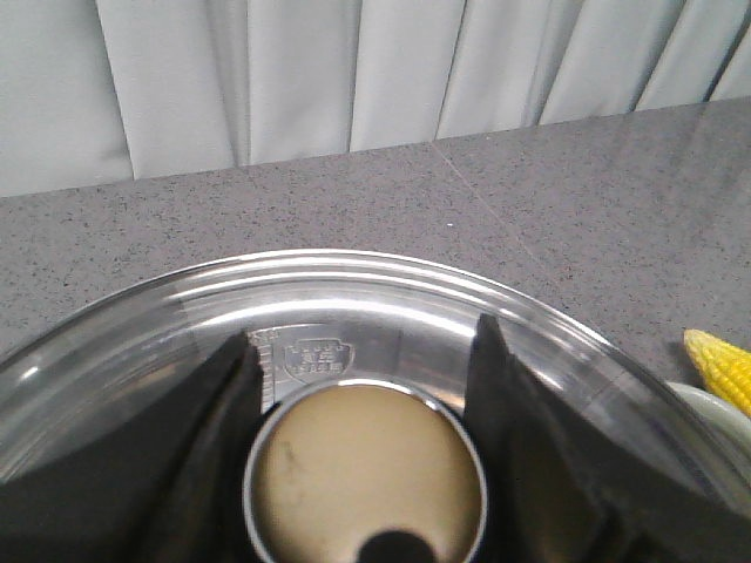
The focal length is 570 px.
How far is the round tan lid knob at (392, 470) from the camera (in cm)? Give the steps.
Actual size ≈ 4.0 cm
Edges: (245, 470), (482, 470)
Size in the image = 482 - 245 = 237 px
Distance from the camera = focal length * actual size / size in the image = 570 * 4.0 / 237 = 9.6 cm
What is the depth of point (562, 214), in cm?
50.5
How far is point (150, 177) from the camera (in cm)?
48.1
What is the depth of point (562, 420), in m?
0.089
